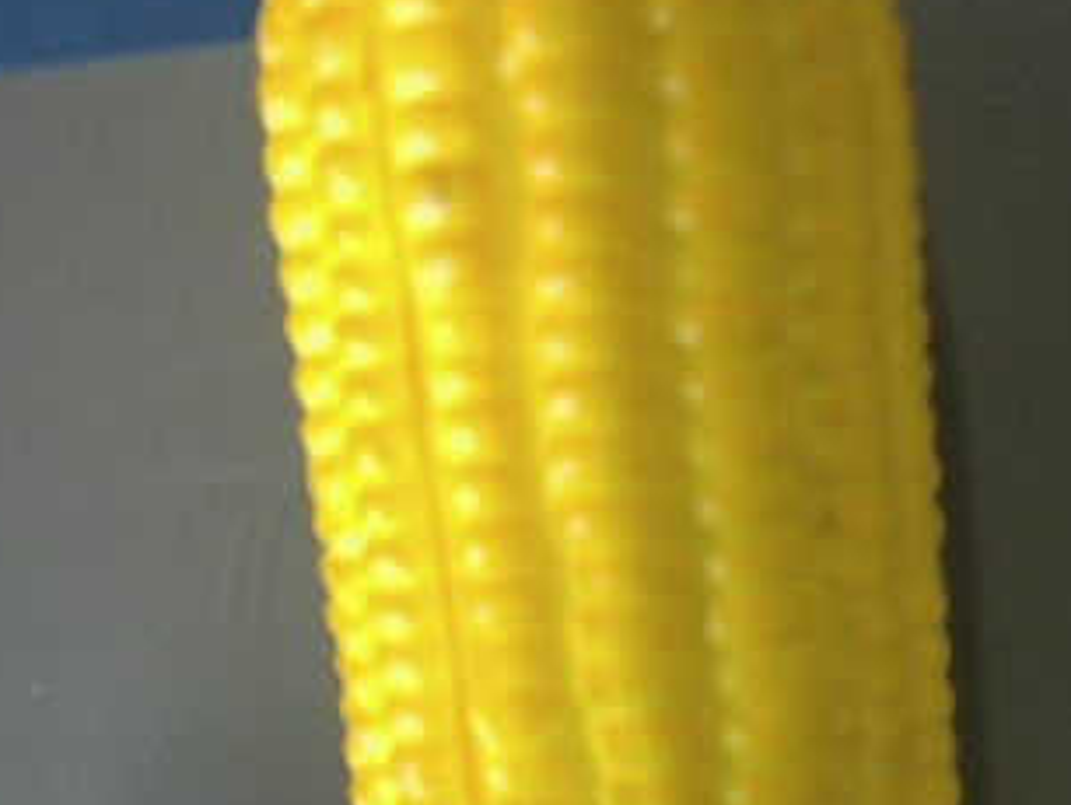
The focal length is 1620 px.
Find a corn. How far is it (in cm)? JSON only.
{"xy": [593, 152], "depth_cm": 11.1}
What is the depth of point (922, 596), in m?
0.125
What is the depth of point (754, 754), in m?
0.118
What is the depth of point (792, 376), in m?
0.115
